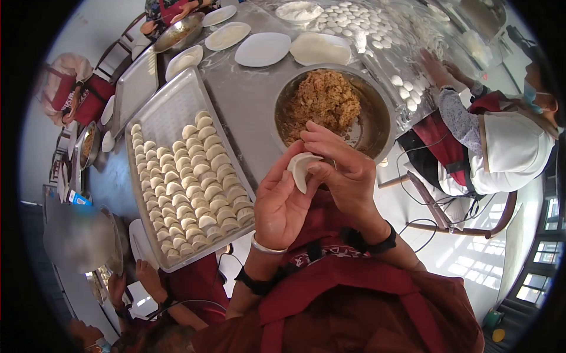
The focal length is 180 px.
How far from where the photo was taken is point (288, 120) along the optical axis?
44.3cm

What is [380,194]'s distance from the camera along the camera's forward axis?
1.035 meters

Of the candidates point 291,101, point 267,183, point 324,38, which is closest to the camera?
point 267,183

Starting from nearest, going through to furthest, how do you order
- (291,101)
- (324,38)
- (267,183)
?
(267,183)
(291,101)
(324,38)

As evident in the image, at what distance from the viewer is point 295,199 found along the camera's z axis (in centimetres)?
26.1

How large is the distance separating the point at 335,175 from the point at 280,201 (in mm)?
76

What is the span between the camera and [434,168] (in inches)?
19.66

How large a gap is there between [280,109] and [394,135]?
0.269m

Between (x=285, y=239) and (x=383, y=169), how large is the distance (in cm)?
96.2

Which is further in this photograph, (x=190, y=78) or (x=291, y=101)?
(x=190, y=78)

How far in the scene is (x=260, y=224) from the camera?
0.229 metres

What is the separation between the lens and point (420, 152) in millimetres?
533

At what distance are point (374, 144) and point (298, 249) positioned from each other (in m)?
0.310

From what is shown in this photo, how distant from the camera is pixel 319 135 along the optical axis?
0.233 m

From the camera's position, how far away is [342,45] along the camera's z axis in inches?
18.64

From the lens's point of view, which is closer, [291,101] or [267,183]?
[267,183]

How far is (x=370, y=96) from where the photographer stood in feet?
1.327

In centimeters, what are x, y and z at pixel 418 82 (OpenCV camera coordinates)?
(42.7, -32.6, 46.3)

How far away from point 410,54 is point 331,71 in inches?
18.66

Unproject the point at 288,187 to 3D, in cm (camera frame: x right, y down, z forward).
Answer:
(-1.0, 1.4, 23.0)

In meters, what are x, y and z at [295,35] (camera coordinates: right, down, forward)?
(-0.002, -0.523, 0.523)

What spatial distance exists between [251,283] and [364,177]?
246 millimetres

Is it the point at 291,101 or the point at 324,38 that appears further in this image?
the point at 324,38
